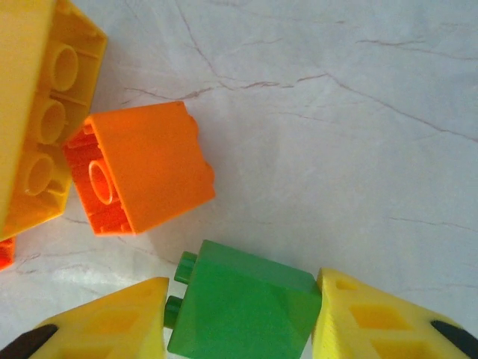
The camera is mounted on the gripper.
**Question:** Could you tell me the width of the orange lego at (142, 172) (cm)? A rough figure will do.
**Answer:** about 4 cm

**Question:** Compute the depth of the orange lego at (142, 172) in camera coordinates. In cm, please. A rough figure will do.
**Answer:** about 8 cm

**Question:** I want to know how far the green brick at (248, 307) is from the camera. In cm, please. A rough figure will do.
**Answer:** about 8 cm

